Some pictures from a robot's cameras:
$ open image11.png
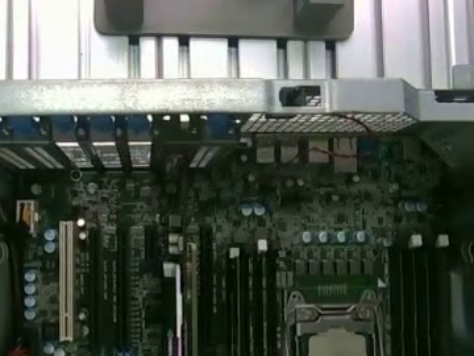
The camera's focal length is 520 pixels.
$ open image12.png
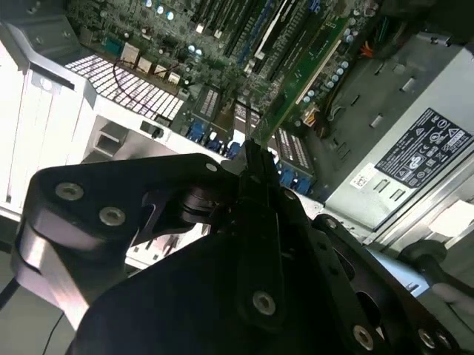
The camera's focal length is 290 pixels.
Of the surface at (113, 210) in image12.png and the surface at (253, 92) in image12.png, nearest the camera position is the surface at (113, 210) in image12.png.
